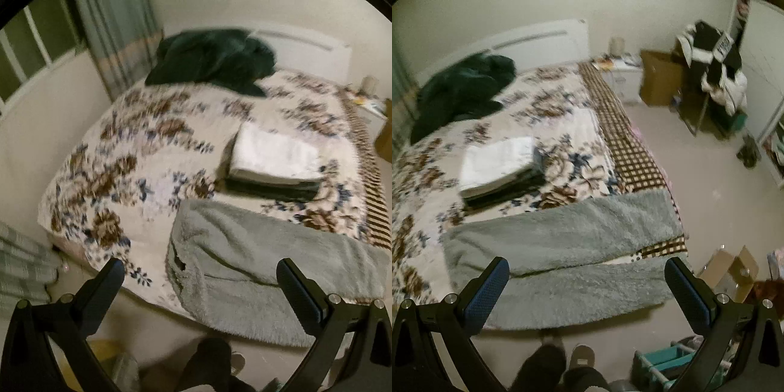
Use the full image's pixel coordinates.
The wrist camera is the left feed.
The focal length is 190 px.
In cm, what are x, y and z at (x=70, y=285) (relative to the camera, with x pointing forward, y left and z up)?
(94.2, 90.6, -63.1)

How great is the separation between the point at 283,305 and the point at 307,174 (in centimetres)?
36.4

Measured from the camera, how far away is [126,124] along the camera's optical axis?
0.84m

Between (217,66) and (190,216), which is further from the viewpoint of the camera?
(217,66)

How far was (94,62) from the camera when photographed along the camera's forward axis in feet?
2.81

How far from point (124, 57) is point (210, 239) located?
144.4cm

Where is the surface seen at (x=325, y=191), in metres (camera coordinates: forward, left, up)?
(0.501, -0.440, 0.019)

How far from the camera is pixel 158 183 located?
642 mm

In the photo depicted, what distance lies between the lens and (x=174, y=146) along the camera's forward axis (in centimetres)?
71.2

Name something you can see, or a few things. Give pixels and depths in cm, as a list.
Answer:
- bed (125, 169): 69.6 cm

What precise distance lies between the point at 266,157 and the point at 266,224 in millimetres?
193

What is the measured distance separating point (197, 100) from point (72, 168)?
2.402 ft

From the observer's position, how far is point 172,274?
485mm

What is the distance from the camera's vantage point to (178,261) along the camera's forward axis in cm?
50.2

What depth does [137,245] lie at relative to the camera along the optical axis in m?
0.55

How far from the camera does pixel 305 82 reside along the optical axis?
0.87m
